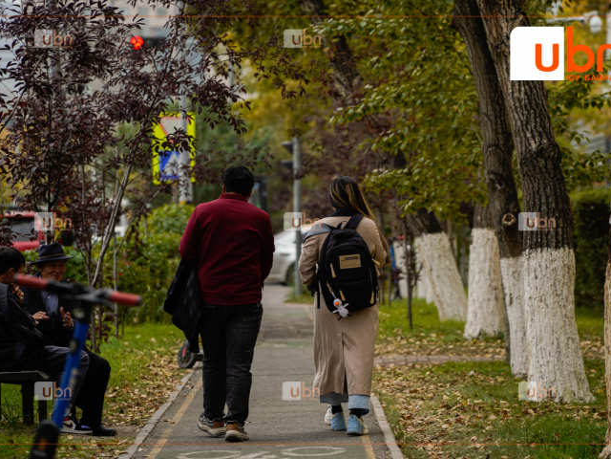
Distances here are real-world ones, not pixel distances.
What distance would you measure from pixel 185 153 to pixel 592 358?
10225 millimetres

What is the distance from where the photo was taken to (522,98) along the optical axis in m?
15.0

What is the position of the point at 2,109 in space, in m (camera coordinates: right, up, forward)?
(-3.57, 1.41, 18.25)

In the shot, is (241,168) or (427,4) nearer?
(241,168)

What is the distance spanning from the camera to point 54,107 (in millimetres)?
16492

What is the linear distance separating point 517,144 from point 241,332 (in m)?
4.39

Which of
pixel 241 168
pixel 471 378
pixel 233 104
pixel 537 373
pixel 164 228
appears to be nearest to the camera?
pixel 241 168

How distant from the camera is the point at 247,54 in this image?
18217 mm

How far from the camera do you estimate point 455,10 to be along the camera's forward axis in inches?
749

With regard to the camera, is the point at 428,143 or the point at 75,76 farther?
the point at 428,143

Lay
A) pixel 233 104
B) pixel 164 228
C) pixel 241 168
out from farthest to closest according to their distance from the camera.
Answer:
pixel 164 228, pixel 233 104, pixel 241 168

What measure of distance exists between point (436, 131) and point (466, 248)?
27.4 m

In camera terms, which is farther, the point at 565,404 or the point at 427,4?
the point at 427,4

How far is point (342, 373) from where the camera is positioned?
40.9 feet

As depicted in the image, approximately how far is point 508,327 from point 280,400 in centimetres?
390

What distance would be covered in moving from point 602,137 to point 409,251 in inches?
1625

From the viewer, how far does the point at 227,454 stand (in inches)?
442

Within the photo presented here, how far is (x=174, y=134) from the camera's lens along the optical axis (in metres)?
17.3

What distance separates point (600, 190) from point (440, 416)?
62.9ft

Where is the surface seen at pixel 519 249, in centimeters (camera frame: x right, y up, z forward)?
(256, -23, 1851)

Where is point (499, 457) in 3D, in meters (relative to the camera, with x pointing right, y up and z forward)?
(1.39, -1.62, 11.07)

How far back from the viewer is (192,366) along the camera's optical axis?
791 inches

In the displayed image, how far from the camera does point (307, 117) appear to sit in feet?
123
